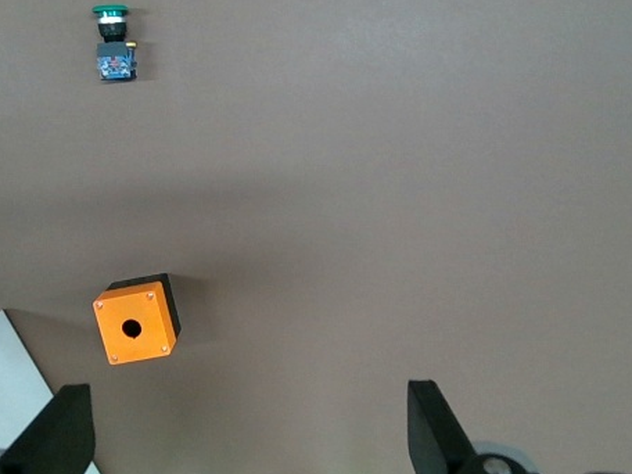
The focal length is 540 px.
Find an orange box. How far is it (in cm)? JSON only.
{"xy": [139, 326], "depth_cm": 61.7}
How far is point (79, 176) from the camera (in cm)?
63.6
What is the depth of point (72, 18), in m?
0.602
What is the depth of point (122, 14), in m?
0.585
